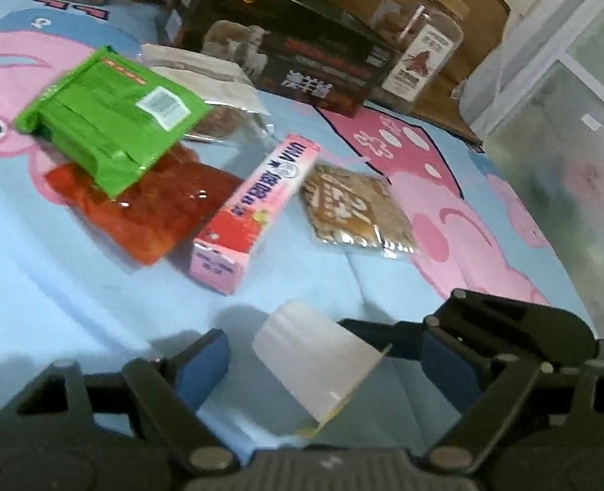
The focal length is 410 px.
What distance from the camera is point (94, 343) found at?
0.125 m

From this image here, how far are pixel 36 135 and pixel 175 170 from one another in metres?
0.076

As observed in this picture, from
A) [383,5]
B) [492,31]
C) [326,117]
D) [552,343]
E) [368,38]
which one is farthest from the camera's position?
[492,31]

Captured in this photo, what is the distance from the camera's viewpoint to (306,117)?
327 mm

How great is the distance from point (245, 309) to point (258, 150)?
0.400 feet

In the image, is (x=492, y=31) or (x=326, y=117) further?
(x=492, y=31)

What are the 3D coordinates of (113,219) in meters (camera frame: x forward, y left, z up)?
(0.153, 0.077, 0.010)

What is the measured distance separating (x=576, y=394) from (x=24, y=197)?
0.637 feet

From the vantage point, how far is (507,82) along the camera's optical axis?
642 millimetres

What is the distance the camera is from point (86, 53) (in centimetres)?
22.6

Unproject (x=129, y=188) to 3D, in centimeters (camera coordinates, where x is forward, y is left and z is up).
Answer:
(16.6, 7.6, 2.4)

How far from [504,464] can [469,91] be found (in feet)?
2.571

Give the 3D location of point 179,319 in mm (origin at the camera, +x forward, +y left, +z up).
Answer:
(150, 48, -28)

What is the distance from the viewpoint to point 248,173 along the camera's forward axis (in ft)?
0.761

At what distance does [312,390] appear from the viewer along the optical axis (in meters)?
0.135

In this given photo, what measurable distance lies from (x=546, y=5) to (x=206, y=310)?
78.8 centimetres

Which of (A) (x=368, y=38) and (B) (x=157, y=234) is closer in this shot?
(B) (x=157, y=234)

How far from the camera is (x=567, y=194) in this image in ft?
1.891

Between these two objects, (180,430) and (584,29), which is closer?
(180,430)

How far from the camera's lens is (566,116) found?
0.567m

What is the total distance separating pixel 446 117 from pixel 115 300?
593mm

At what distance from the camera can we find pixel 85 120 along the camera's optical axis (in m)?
0.156

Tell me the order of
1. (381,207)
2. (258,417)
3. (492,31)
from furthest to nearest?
(492,31), (381,207), (258,417)
